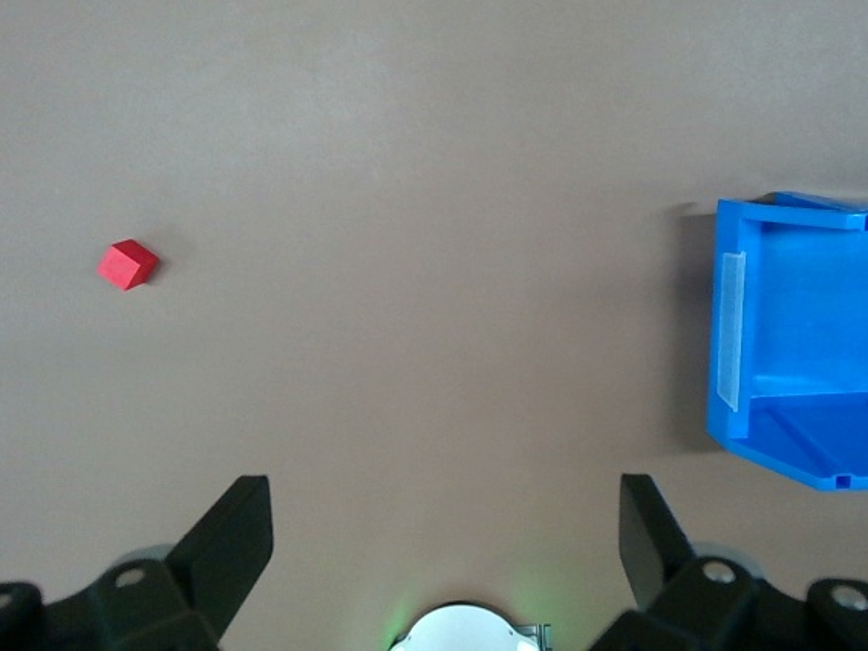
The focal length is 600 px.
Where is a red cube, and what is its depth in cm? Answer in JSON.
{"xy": [130, 265], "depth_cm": 58.8}
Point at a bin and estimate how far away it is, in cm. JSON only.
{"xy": [816, 215], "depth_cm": 46.4}
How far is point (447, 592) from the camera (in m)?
0.687
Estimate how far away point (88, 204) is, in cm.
59.6
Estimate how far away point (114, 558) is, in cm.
69.6
